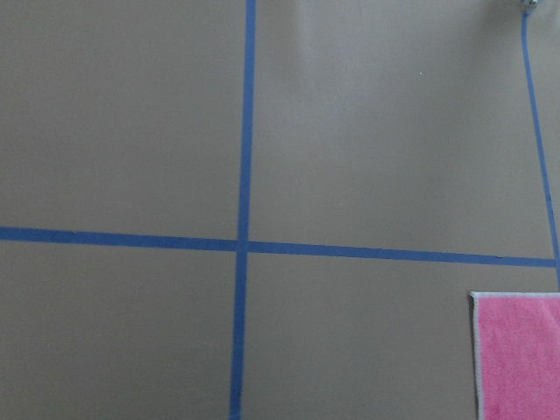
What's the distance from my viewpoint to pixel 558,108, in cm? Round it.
56 centimeters
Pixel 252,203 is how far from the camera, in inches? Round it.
14 inches
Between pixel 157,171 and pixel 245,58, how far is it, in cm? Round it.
15 centimeters
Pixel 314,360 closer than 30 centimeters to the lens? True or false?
false
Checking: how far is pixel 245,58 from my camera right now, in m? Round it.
0.40 meters
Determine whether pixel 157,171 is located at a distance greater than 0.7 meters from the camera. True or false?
false
